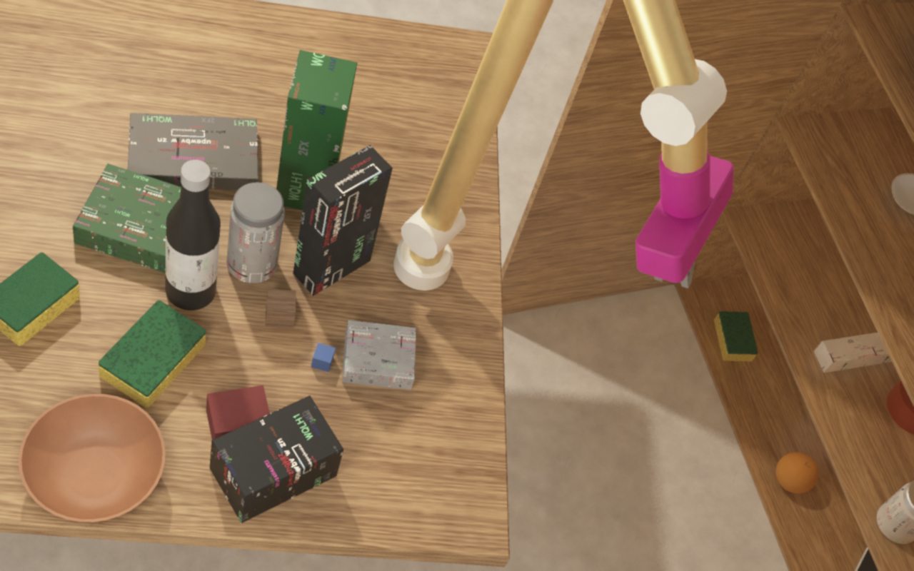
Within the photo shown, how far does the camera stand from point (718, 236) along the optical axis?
245.7 centimetres

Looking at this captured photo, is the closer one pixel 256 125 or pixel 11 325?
pixel 11 325

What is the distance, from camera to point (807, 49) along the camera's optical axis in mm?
2031

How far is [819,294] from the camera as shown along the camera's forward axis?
2.301 meters

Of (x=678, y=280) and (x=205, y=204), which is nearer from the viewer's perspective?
(x=678, y=280)

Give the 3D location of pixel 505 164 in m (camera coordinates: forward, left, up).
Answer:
(2.677, -0.101, 0.250)

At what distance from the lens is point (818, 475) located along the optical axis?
239.5 centimetres

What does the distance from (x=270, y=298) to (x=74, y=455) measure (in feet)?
0.945

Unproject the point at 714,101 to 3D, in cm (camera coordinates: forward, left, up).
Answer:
(114.9, -22.8, 16.3)

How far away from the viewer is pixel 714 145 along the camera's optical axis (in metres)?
2.185

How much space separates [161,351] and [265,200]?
20.9 centimetres

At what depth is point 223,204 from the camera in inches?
64.61

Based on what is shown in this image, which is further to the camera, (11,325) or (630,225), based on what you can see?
(630,225)

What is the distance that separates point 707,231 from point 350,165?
1.397 feet

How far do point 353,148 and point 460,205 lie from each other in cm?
27.9

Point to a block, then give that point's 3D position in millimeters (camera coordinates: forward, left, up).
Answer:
(235, 409), at (1443, 247, -138)

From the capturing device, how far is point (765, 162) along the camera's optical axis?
7.462 feet

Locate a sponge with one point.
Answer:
(152,353)

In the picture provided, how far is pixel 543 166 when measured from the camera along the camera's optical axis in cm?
209.3
